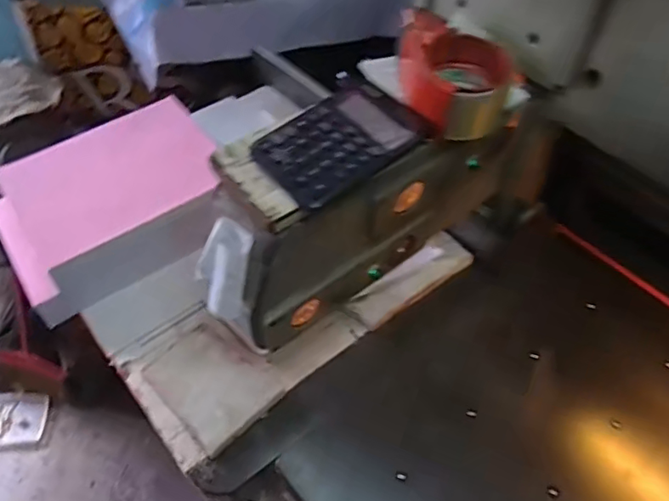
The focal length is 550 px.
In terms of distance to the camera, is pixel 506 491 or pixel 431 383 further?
pixel 431 383

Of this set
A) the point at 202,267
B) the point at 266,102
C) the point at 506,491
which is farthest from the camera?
the point at 266,102

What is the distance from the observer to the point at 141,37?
1.063 m

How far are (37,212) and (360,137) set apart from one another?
1.552ft

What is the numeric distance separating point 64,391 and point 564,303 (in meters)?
1.449

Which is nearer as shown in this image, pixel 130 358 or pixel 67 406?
pixel 130 358

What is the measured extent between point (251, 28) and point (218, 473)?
76.4 centimetres

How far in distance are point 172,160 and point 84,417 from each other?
3.613 feet

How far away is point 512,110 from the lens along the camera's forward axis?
0.571 metres

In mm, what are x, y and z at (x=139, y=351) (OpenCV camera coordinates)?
(-256, 133, 716)

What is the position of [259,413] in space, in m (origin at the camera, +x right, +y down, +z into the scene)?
(-0.088, 0.192, 0.645)

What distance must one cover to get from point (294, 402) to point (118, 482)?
1.095m

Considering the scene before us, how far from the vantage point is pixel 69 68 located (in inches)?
48.80

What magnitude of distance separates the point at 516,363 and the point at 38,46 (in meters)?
1.164

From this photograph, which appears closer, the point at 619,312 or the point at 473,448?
the point at 473,448

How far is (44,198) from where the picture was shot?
72.6cm

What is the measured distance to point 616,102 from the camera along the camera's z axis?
0.556 meters

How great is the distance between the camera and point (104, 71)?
1.272 metres

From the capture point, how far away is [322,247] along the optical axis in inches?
21.07

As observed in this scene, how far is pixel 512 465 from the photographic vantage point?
2.034 feet

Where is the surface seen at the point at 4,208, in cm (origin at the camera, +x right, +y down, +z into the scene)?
(-45.7, -5.8, 74.9)

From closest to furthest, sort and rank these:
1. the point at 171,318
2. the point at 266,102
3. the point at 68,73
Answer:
the point at 171,318, the point at 266,102, the point at 68,73

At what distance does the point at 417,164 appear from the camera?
1.748ft
